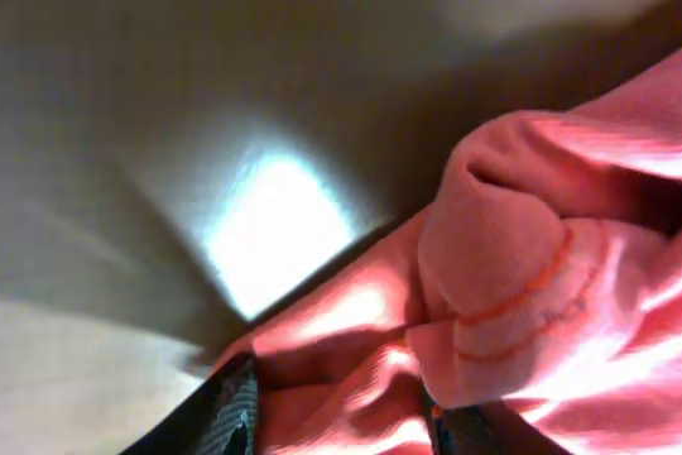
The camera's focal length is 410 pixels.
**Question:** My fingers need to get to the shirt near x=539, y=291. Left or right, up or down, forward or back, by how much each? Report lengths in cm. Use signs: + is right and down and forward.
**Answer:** [3.3, -3.4, -1.6]

